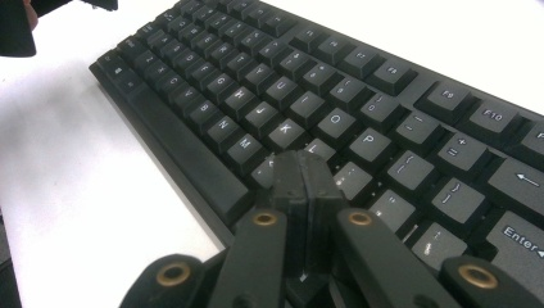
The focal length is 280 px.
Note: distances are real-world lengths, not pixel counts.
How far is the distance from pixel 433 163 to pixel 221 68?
0.13m

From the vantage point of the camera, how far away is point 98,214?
6.24 inches

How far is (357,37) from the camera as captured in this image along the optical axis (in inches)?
7.54

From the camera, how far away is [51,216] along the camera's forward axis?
165 millimetres

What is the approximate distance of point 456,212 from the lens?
9.7 cm

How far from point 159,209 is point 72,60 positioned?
204mm

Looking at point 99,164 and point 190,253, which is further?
point 99,164

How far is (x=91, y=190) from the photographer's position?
16.9cm

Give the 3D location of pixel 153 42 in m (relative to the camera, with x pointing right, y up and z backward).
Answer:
(-0.088, 0.083, -0.208)

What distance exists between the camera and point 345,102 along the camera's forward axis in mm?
135

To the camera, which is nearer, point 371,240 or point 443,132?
point 371,240

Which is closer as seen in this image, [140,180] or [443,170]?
[443,170]

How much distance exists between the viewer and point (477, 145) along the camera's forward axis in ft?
0.35

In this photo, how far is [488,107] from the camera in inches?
4.55

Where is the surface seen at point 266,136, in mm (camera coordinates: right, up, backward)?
(-3, 9, -138)

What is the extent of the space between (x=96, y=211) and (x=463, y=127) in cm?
19.2

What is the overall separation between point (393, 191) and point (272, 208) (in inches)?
2.45
